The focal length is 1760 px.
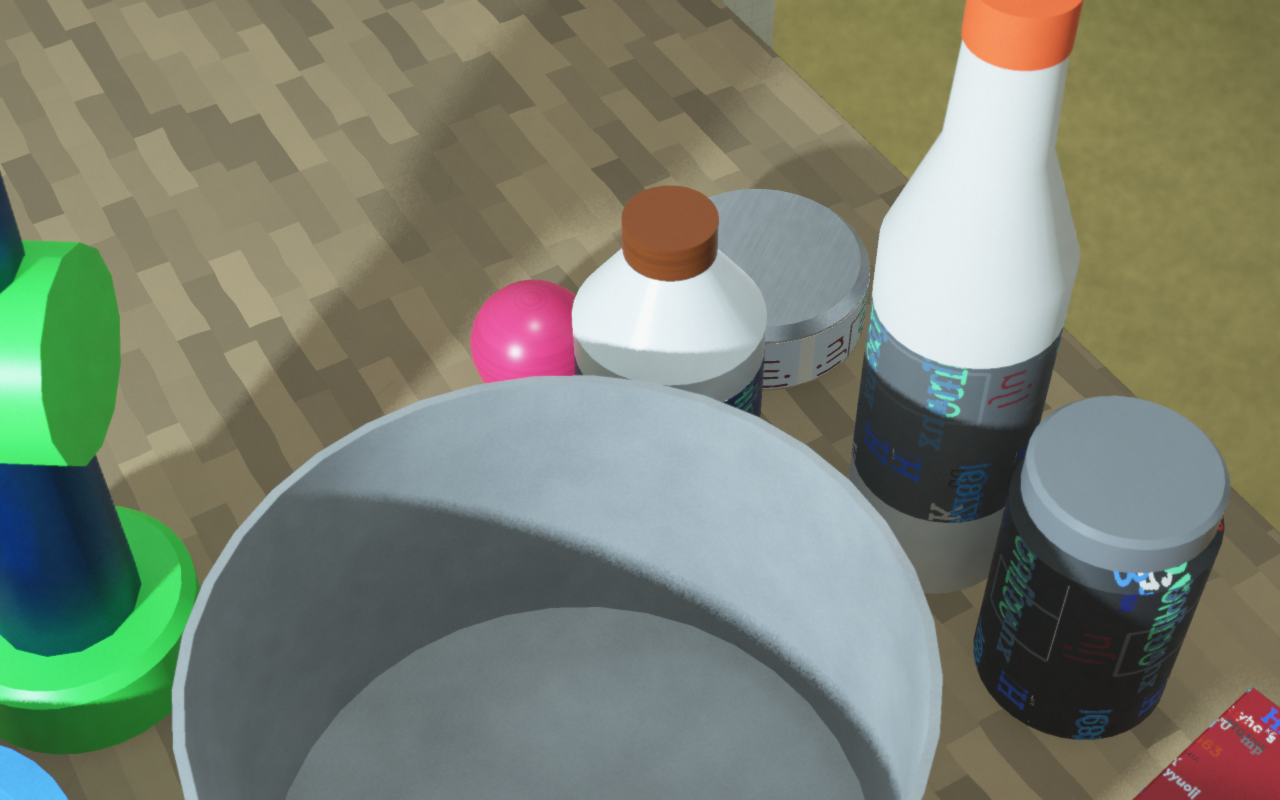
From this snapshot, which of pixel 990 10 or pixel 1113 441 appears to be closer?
pixel 990 10

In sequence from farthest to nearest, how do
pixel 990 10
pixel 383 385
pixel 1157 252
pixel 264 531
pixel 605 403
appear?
pixel 1157 252 → pixel 383 385 → pixel 605 403 → pixel 264 531 → pixel 990 10

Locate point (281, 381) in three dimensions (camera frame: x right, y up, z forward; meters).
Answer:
(-0.139, 0.007, 0.684)

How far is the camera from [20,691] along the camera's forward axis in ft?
1.803

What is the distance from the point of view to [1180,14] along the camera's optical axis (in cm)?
216.9

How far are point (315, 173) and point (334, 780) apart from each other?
30.3 centimetres

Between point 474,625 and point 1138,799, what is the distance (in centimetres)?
22.9

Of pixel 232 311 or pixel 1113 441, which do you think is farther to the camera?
pixel 232 311

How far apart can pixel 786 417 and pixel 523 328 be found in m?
0.107

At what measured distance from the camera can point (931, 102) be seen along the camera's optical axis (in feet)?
6.751

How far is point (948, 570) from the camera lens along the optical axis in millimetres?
605

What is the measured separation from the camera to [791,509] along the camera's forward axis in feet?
1.731

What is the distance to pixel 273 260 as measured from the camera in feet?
2.393

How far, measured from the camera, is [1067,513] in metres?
0.503

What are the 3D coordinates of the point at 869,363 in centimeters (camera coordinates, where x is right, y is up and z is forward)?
(7.3, 1.2, 56.3)

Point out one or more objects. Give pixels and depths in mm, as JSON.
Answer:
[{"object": "jar", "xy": [1099, 565], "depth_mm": 506}, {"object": "bottle", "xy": [970, 298], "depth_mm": 510}]

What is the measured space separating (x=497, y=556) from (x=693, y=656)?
75 millimetres

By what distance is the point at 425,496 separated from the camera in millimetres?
546
